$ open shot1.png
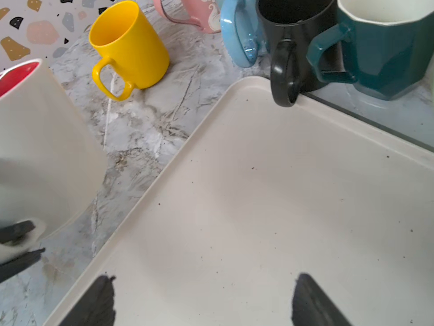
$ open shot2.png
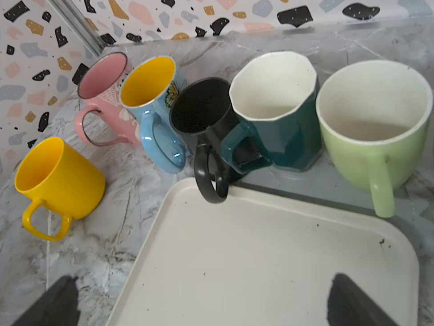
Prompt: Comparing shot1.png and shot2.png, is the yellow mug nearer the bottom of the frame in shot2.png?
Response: yes

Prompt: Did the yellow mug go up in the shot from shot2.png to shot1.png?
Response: yes

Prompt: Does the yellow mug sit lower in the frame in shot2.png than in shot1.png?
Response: yes

